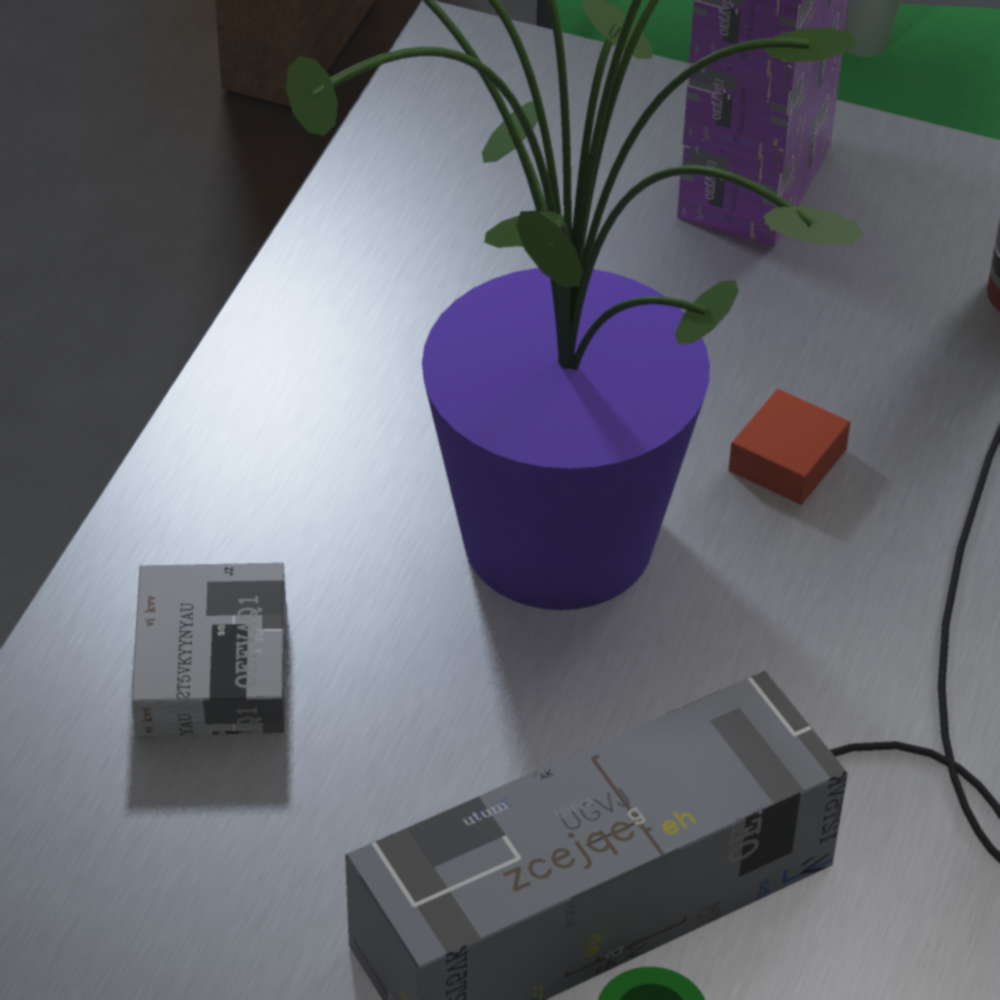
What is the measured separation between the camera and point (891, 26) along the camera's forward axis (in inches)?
111.17

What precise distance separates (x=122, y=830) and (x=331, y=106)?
40.8 centimetres

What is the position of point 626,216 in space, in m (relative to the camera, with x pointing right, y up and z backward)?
(0.073, 0.163, -1.683)

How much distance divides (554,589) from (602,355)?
12.3 centimetres

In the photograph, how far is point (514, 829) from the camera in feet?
4.25

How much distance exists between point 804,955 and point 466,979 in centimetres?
16.7

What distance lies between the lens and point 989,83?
110.86 inches

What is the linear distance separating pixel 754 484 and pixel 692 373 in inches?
5.52

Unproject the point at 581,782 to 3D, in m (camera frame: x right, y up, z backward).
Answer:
(0.036, -0.126, -1.314)

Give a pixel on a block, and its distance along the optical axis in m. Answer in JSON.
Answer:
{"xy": [789, 446], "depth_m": 1.528}

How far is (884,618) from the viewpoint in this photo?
4.848 ft

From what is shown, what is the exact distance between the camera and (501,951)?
1.27 metres

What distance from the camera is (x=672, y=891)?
1312 mm

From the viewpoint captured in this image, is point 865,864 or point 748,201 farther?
point 748,201

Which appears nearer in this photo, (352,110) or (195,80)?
(352,110)

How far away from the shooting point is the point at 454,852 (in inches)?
50.65

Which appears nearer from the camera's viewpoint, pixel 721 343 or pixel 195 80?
pixel 721 343

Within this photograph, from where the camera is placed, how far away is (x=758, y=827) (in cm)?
131.2
